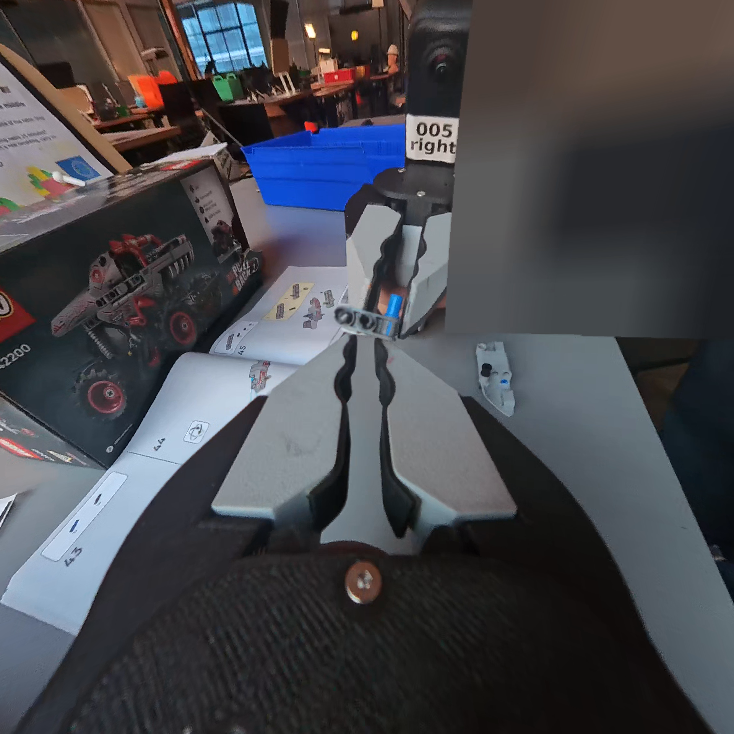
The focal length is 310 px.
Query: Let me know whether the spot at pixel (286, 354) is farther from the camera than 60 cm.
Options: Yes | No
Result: No
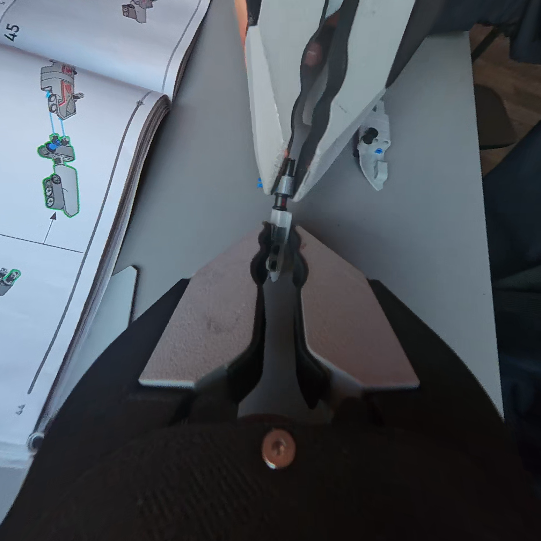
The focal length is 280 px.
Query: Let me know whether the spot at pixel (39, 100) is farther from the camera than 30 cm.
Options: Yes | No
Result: No
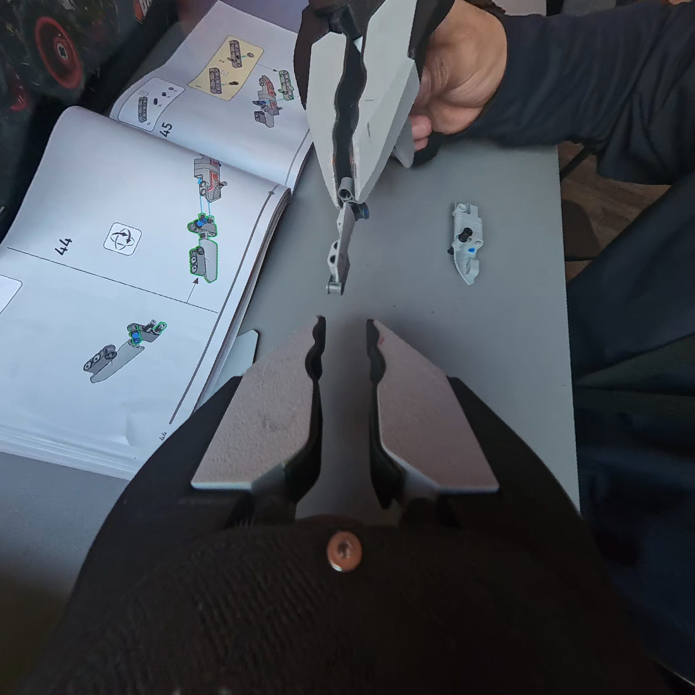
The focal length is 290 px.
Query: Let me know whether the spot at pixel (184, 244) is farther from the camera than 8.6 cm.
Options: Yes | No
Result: Yes
